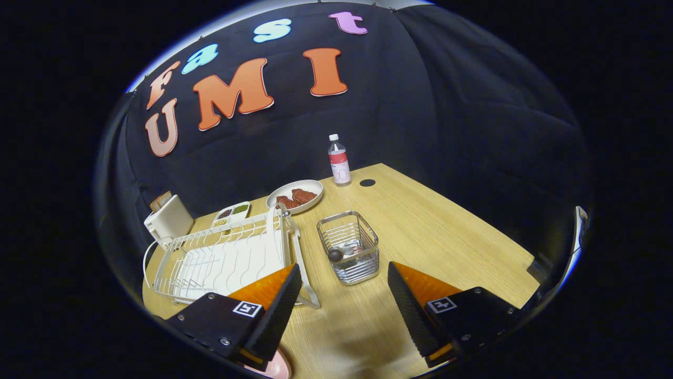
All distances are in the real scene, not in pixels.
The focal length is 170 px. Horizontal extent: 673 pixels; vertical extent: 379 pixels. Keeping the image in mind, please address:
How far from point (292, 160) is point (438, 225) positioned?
57.6cm

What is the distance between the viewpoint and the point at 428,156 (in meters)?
0.777

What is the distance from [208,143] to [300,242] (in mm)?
597

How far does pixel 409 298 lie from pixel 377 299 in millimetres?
150

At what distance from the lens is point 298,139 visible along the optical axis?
62.6 centimetres

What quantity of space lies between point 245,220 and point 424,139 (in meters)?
0.833

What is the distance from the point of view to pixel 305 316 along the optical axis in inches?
7.11

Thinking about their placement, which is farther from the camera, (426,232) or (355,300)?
(426,232)

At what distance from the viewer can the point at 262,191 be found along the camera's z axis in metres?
0.674

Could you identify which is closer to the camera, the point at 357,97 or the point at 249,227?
the point at 249,227

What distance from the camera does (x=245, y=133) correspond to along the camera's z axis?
1.800 feet

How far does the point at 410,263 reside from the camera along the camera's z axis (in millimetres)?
243

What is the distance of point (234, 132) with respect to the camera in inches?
20.91

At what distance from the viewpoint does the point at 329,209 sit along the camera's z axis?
45.5 centimetres

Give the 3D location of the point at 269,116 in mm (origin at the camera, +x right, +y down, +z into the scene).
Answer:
(-271, -351, 548)

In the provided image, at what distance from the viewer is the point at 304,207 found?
17.84 inches

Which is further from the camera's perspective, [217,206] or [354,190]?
[217,206]

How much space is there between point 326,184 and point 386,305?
49.3cm

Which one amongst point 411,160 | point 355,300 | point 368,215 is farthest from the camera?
point 411,160

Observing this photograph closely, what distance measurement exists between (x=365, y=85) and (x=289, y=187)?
0.583 m

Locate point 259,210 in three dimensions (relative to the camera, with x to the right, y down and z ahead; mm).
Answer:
(-272, 52, 527)

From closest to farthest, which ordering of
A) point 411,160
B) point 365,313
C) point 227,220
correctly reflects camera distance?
point 365,313
point 227,220
point 411,160

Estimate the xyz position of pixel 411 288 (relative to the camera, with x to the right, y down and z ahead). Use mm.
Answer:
(46, 69, 90)
